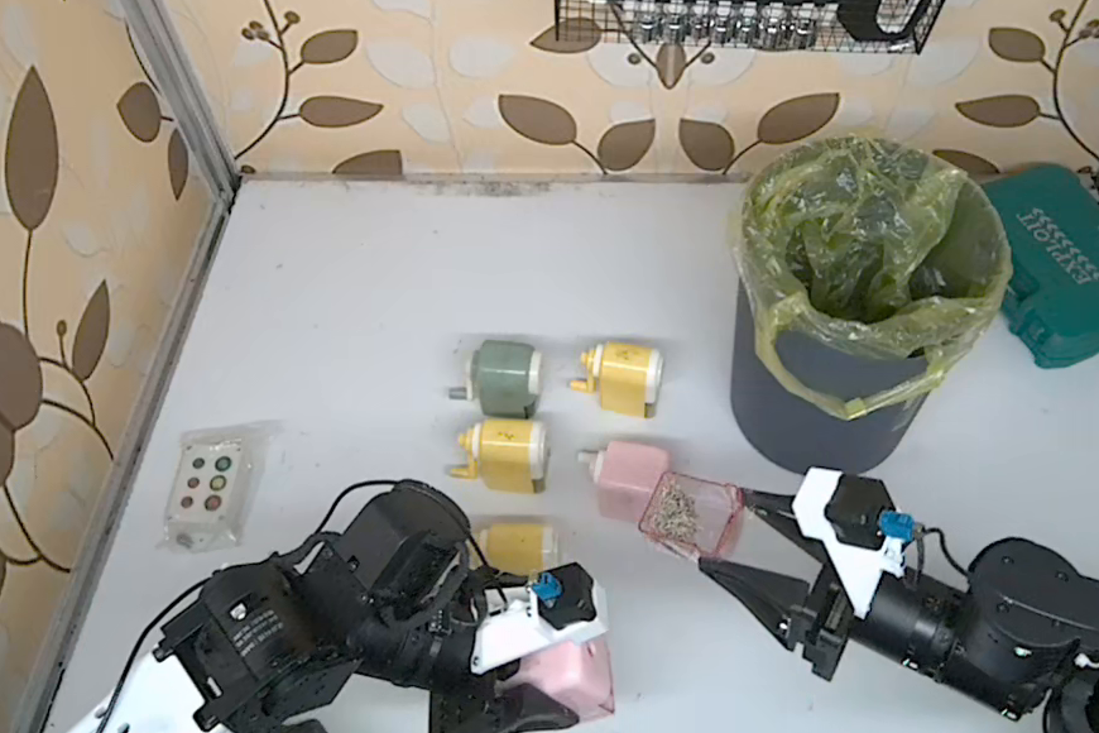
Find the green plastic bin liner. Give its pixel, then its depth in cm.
(898, 247), 82.4 cm
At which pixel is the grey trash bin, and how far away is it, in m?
(788, 434), 0.987 m
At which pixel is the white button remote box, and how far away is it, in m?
(210, 474), 0.929 m
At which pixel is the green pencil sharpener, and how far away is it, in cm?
(505, 375), 96.3 cm
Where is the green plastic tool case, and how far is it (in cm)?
(1084, 283), 105.4 cm
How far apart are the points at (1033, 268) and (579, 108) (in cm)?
57.7
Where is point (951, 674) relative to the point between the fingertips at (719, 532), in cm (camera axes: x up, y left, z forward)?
-5.9, -12.6, -8.6
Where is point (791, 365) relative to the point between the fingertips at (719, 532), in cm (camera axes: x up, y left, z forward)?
9.7, -8.1, 16.4
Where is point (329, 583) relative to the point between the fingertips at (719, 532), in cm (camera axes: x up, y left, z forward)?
-0.8, 24.1, -8.0
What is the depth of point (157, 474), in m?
0.962
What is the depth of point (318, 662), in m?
0.507
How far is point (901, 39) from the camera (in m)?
0.906
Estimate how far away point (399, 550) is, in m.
0.539
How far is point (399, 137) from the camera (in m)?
1.211
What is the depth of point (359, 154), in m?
1.236
